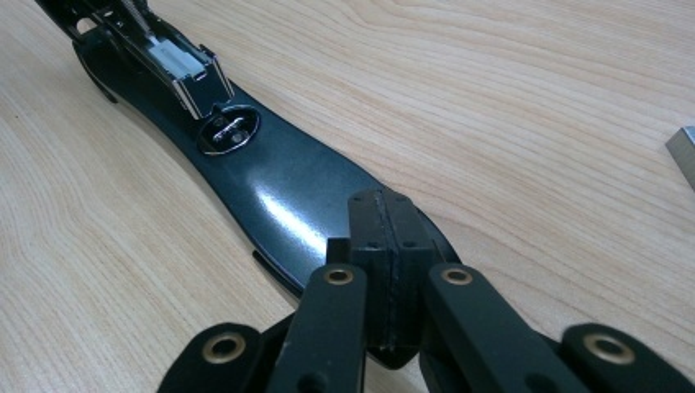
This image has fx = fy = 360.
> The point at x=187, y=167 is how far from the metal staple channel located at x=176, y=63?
0.05 meters
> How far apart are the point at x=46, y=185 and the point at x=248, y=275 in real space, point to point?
0.11 meters
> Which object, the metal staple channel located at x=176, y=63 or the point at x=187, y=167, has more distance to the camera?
The point at x=187, y=167
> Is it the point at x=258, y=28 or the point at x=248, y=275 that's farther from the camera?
The point at x=258, y=28
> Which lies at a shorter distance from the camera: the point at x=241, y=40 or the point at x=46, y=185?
The point at x=46, y=185
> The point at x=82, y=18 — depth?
0.17 meters
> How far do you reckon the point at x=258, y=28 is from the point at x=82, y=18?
0.09 meters
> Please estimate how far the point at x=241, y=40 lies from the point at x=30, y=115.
0.12 meters
